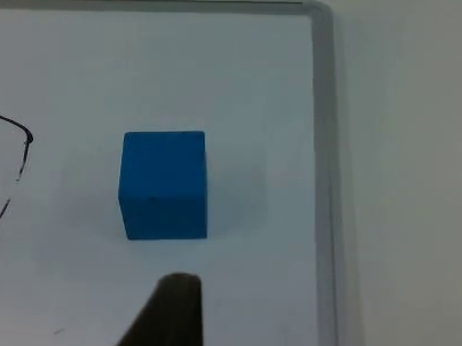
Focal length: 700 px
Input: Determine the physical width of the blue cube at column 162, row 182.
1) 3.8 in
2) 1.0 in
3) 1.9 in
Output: 3
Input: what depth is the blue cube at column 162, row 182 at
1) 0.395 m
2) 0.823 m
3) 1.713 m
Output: 1
